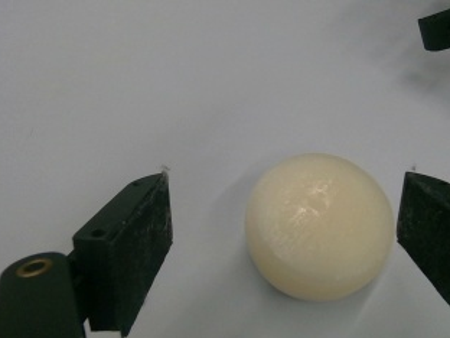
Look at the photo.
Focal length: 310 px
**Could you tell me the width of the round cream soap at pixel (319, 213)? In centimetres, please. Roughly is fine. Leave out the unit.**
6

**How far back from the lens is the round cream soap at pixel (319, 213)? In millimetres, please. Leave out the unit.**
137

